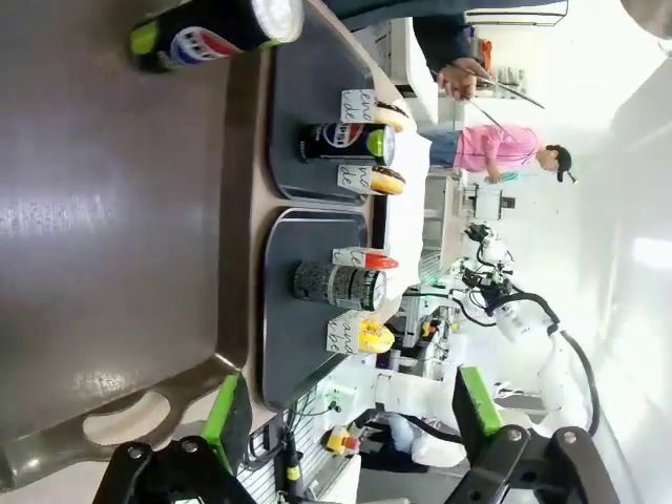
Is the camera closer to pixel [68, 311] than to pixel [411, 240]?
yep
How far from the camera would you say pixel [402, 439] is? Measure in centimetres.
The depth is 300.7 cm.
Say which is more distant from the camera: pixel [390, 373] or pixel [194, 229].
Looks like pixel [390, 373].
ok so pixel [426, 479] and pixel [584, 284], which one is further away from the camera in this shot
Pixel [584, 284] is the farther one.
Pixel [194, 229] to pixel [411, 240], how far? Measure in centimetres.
Close to 69.3 cm.
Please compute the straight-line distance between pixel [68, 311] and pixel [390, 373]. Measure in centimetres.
Around 95.9 cm.
